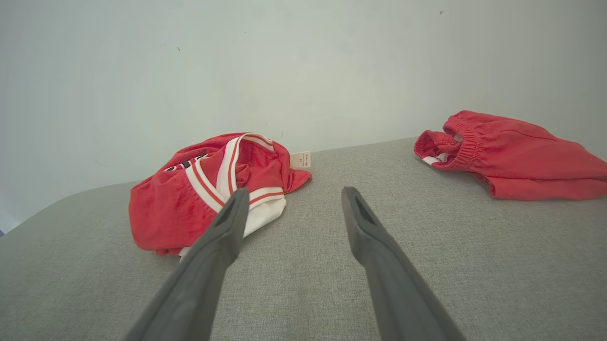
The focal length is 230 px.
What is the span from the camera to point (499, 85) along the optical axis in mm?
525

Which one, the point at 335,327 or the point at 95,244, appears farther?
the point at 95,244

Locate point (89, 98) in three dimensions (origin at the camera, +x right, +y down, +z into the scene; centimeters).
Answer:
(-59.0, -24.7, 60.4)

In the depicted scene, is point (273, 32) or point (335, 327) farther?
point (273, 32)

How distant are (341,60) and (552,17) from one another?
0.457 metres

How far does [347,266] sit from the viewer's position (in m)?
0.213

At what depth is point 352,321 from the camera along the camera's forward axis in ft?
0.567

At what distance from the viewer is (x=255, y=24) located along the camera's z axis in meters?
0.504

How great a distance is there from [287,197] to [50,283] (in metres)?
0.313

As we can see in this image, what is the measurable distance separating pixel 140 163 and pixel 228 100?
14.05 inches

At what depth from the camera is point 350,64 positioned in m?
0.530

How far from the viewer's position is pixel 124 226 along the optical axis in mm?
339

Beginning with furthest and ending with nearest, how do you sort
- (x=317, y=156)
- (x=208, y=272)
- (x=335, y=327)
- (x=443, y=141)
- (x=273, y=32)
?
(x=273, y=32), (x=317, y=156), (x=443, y=141), (x=335, y=327), (x=208, y=272)

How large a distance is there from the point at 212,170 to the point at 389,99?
1.547 feet

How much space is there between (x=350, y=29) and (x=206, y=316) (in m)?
0.593

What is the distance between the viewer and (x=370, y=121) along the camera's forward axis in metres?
0.588

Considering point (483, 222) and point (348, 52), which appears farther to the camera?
point (348, 52)

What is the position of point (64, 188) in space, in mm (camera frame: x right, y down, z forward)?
(-829, -1, 757)

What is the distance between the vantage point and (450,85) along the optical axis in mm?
534

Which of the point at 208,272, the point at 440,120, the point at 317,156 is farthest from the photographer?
the point at 440,120

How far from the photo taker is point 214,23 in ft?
1.666

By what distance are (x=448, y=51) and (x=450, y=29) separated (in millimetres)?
43

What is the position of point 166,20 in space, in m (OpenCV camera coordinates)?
(-0.317, -0.384, 0.509)
